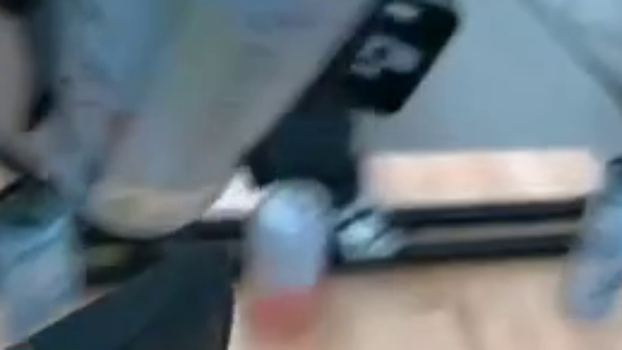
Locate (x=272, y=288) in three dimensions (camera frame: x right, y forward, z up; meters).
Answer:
(-0.030, 0.660, -0.094)

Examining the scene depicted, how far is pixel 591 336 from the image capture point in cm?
72.8

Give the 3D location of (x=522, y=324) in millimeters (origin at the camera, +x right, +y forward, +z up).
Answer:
(202, 734, -143)

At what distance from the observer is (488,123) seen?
2.326 metres

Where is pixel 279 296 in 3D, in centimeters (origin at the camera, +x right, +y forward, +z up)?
(-2.4, 66.5, -10.1)

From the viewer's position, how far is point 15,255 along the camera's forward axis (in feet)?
1.853

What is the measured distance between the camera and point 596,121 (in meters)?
2.391

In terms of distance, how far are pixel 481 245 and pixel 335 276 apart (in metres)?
0.163

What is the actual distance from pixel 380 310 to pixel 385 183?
196 mm

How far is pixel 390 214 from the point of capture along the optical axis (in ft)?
2.728

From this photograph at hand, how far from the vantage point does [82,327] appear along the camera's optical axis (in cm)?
8.2

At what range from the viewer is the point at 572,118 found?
2.379 metres

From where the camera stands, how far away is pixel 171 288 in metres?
0.092

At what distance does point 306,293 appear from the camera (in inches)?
26.51

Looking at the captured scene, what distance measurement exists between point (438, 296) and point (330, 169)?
0.582 ft

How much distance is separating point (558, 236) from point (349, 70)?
60.5 cm

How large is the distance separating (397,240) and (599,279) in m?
0.205
